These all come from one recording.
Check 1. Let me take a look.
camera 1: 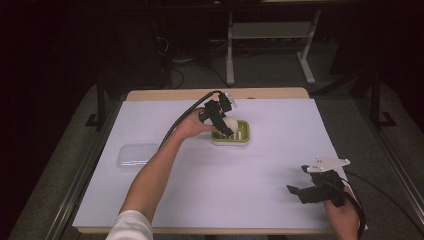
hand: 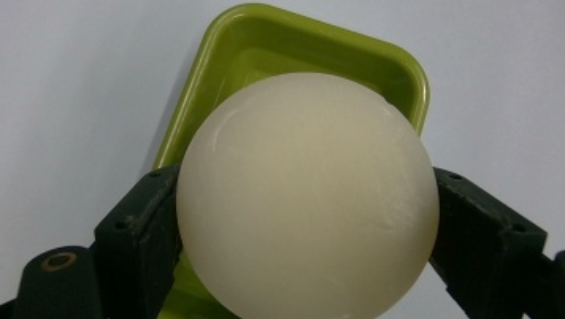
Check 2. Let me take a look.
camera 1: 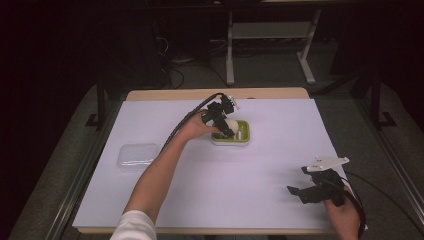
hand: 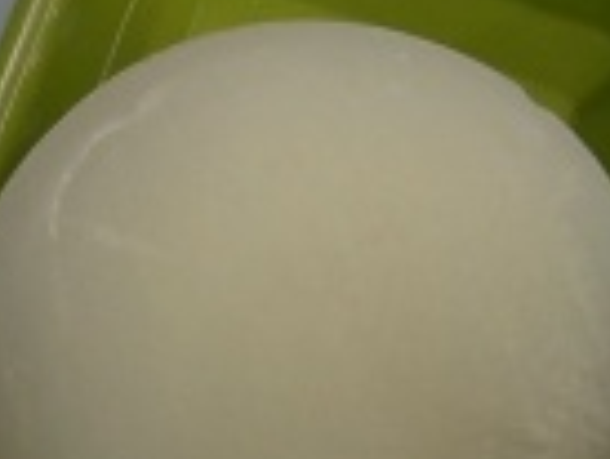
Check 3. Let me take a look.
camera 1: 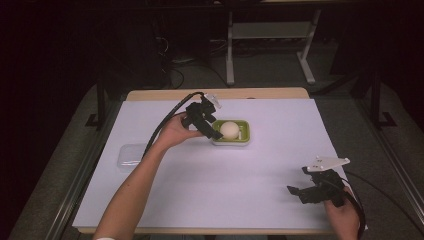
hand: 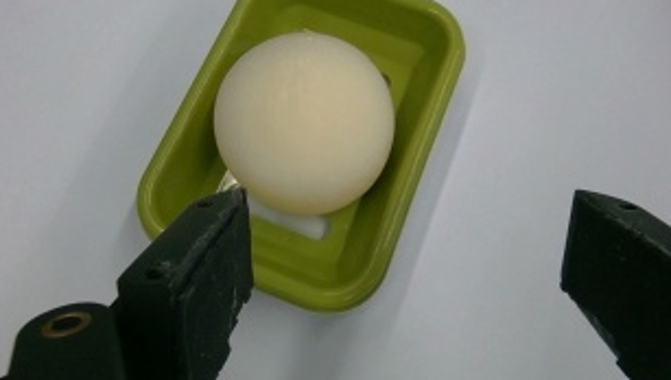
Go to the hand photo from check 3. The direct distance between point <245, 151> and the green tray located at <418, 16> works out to 9.1 centimeters.
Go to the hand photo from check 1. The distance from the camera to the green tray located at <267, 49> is 15.5 centimeters.
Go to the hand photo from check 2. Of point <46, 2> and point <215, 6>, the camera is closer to point <46, 2>.
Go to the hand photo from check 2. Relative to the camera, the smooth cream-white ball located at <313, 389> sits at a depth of 7.6 centimeters.
